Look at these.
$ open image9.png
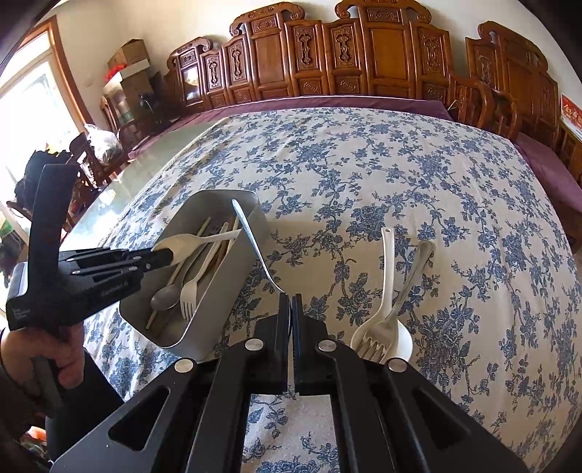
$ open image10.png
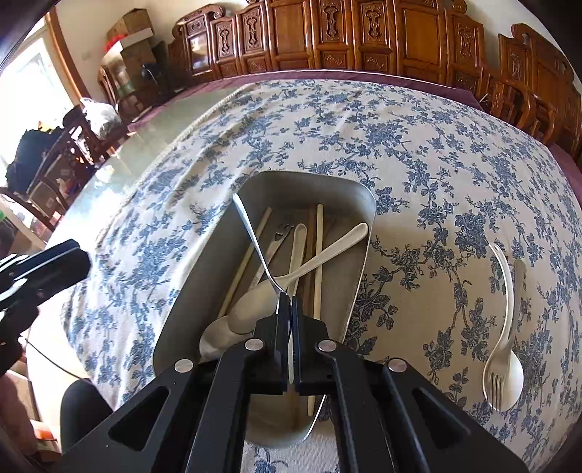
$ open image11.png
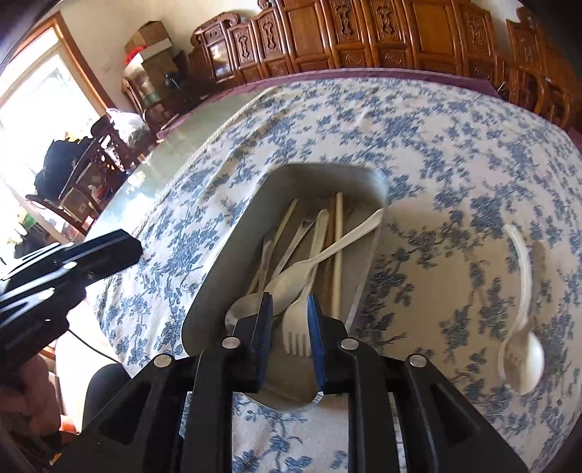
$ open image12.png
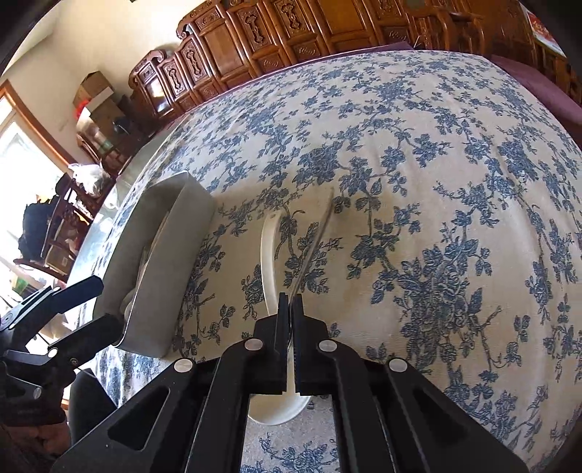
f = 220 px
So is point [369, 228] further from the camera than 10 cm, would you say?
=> Yep.
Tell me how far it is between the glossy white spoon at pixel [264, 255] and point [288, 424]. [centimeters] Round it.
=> 12 cm or so.
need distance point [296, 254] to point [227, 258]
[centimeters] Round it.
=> I get 7 cm.
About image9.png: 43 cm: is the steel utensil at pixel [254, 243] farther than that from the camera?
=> Nope.
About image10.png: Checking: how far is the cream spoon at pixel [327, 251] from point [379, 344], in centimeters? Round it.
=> 9 cm or so.
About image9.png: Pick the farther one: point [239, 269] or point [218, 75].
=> Point [218, 75], it's more distant.
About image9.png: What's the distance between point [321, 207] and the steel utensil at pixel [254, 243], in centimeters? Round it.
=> It's about 11 cm.
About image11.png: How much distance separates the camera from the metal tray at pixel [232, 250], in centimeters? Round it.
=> 20 cm from the camera.
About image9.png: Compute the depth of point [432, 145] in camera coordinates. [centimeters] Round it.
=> Its depth is about 36 cm.
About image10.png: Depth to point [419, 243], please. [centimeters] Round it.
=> Depth: 20 cm.
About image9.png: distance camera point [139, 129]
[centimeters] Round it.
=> It's 131 cm away.
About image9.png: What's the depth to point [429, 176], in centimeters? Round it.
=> Its depth is about 30 cm.
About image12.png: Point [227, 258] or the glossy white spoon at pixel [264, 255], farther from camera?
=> Point [227, 258].
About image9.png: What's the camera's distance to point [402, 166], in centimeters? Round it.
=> Maybe 33 cm.
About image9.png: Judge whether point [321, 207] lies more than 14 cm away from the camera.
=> Yep.
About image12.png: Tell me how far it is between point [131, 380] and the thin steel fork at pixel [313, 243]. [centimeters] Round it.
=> Approximately 26 cm.
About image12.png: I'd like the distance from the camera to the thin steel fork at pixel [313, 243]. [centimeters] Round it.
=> 18 cm from the camera.
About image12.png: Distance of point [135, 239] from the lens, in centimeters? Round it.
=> 26 cm.
